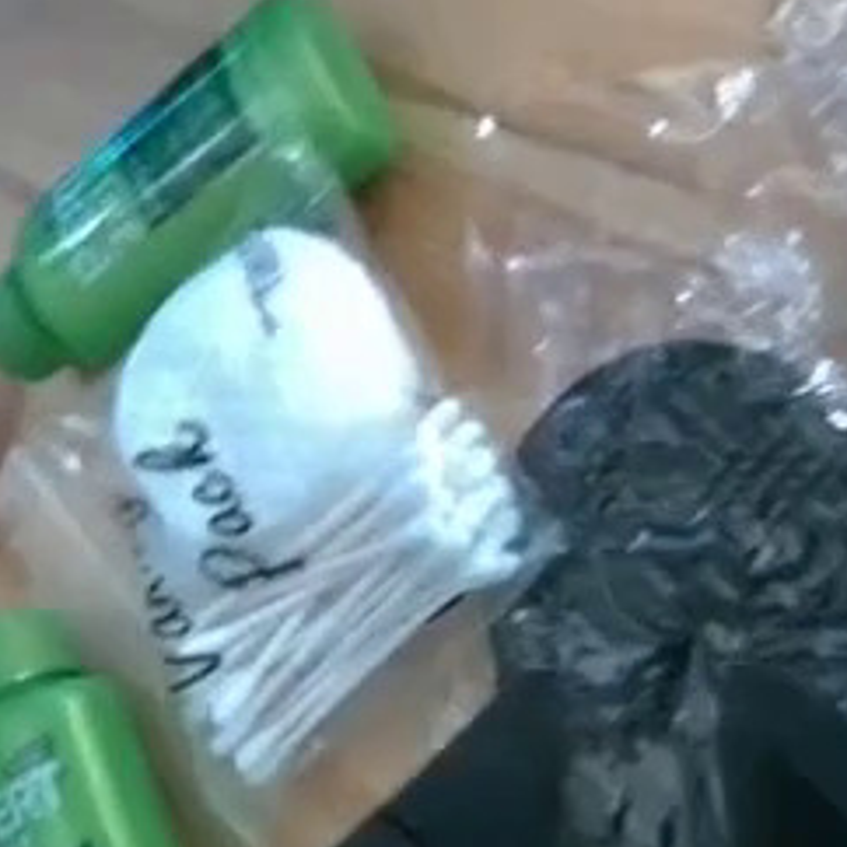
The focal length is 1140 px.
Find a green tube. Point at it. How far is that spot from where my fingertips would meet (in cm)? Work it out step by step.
Where the fingertips would meet: at (660, 706), depth: about 10.9 cm
Green tube: at (183, 169), depth: about 20.6 cm
Forward = object depth - fingertip depth = 20.6 - 10.9 = 9.7 cm
Right of the fingertips: about -7.7 cm
Down from the fingertips: about -8.1 cm
Distance = sqrt(forward^2 + right^2 + down^2) = sqrt(9.7^2 + (-7.7)^2 + (-8.1)^2) = 14.8 cm
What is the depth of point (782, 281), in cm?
18.1
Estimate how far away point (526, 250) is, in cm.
20.1
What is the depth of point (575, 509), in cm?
19.3
